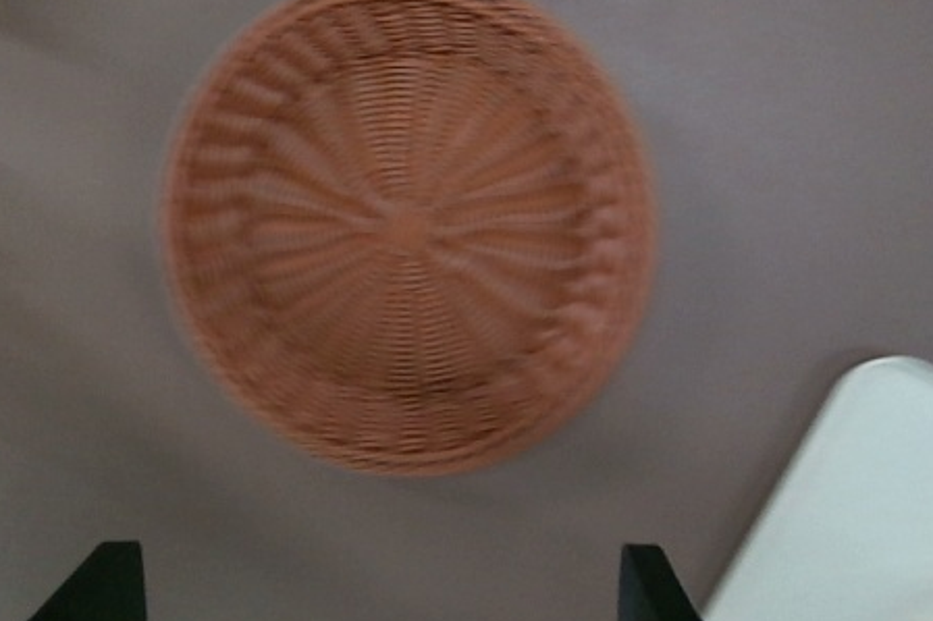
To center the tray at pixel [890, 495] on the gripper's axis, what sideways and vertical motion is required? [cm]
To center the tray at pixel [890, 495] on the tool axis, the gripper moves 28.9 cm to the right and 12.6 cm down.

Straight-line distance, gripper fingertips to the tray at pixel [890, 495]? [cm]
44.6 cm away.

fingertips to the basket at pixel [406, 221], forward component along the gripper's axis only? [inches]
It's 14.1 in.

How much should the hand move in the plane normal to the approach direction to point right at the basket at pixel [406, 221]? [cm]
Shift 1.2 cm to the left and 4.1 cm up.

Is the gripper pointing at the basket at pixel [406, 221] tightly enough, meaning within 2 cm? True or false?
False.

